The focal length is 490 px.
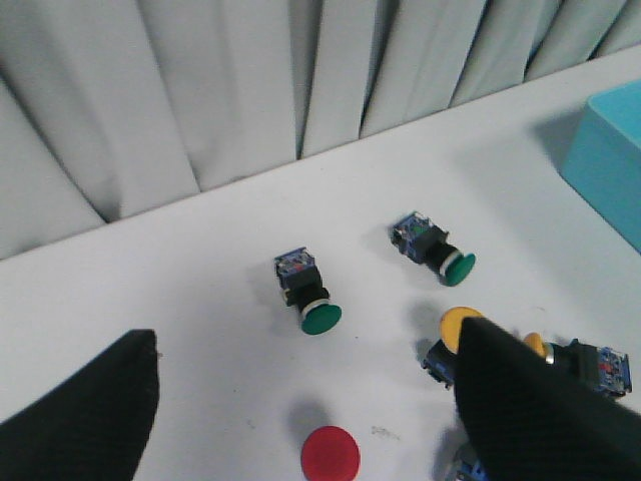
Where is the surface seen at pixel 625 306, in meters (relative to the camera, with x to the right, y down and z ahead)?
(0.284, 0.080, 0.465)

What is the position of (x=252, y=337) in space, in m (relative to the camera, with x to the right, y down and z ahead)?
(-0.063, 0.107, 0.455)

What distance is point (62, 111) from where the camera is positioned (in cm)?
38.5

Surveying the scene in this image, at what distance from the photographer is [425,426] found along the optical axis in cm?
40.8

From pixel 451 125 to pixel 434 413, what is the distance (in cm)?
34.1

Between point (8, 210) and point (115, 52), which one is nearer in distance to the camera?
point (115, 52)

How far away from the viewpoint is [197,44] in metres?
0.389

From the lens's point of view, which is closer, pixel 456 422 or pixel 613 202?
pixel 456 422

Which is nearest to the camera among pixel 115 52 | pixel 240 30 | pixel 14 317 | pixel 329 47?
pixel 115 52

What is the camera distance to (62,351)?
0.451 metres

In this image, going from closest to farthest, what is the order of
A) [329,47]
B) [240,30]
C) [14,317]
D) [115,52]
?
[115,52] < [240,30] < [329,47] < [14,317]

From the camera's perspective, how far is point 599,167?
493 mm

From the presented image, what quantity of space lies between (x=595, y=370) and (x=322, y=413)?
0.733 feet

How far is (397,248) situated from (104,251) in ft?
0.988

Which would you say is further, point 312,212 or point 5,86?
point 312,212

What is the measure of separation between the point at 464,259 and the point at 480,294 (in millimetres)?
44

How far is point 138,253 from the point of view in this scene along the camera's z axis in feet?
1.678

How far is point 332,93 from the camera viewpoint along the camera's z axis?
1.612ft

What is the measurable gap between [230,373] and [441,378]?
180 mm

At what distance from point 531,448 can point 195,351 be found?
40.4 centimetres

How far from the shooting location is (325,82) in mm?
472

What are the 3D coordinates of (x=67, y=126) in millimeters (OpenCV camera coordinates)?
(-203, -75, 399)

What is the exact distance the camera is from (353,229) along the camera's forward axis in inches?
20.53
